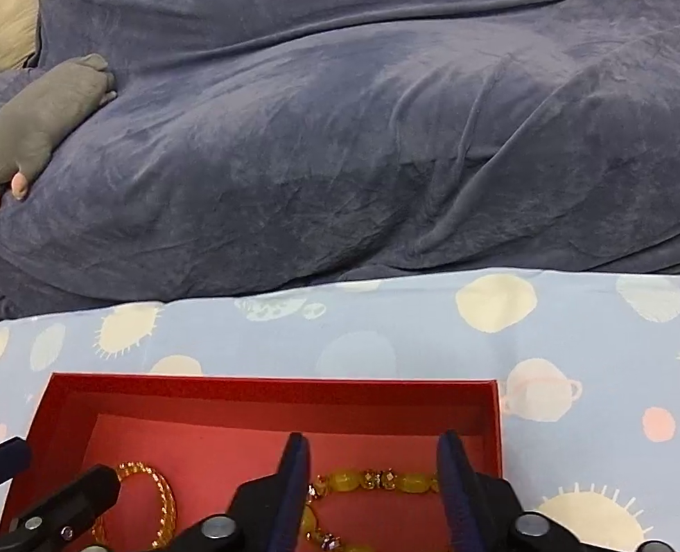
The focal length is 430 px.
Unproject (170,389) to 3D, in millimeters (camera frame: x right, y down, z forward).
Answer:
(-84, 53, 194)

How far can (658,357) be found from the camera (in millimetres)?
181

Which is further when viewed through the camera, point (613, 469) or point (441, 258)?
point (441, 258)

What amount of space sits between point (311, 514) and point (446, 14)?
3.035 ft

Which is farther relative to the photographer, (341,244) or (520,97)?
(341,244)

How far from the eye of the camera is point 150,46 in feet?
3.210

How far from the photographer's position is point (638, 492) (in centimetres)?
13.9

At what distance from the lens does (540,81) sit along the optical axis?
54.0cm

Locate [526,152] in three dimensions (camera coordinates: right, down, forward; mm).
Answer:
(263, -187, 565)

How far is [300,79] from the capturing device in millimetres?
652

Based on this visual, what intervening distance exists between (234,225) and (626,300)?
61.6cm

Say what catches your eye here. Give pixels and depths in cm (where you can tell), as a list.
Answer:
- beaded bracelet [377,526]
- bangle [155,501]
- box [266,390]: 17.8 cm

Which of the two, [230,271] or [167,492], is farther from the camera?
[230,271]

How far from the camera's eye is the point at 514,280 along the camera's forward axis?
0.773ft

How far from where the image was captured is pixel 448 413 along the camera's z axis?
0.548ft

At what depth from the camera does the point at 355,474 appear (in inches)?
6.96

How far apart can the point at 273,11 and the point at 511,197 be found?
0.685 metres

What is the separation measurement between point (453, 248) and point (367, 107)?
0.279m
